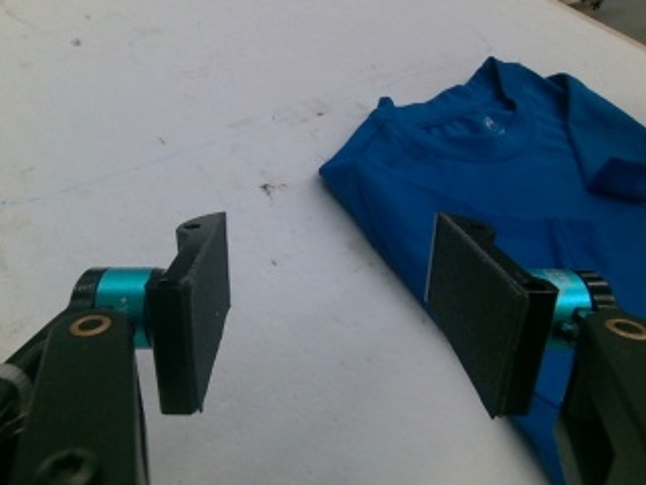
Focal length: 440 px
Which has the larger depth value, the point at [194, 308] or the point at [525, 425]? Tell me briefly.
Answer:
The point at [525, 425], by depth.
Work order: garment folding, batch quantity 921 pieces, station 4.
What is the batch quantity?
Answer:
921 pieces
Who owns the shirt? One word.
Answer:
Unknown
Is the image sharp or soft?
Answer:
Somewhat soft and grainy
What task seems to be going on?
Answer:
The gripper seems to be handling or folding a piece of clothing on a table.
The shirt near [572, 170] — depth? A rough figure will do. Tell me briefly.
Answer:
The depth is 29 cm.
